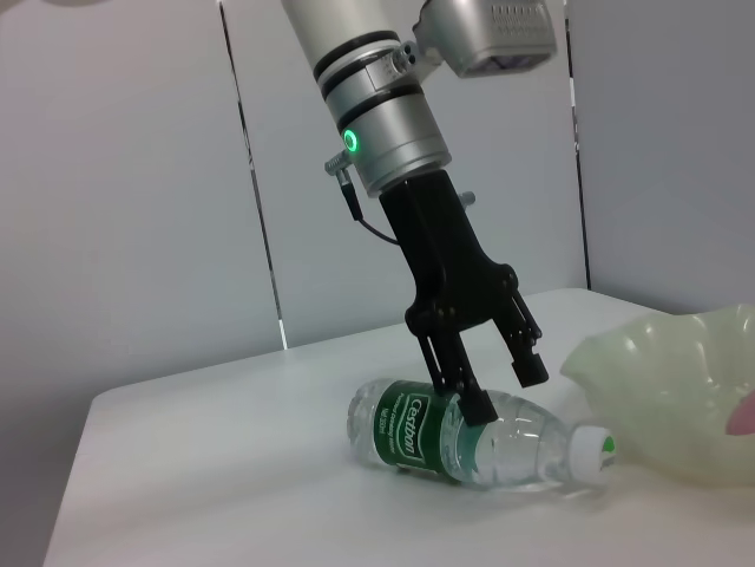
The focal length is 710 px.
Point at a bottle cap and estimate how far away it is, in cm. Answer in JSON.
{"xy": [591, 445], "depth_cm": 41.2}
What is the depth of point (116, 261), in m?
0.801
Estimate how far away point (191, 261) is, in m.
0.822
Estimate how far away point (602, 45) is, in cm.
81.6
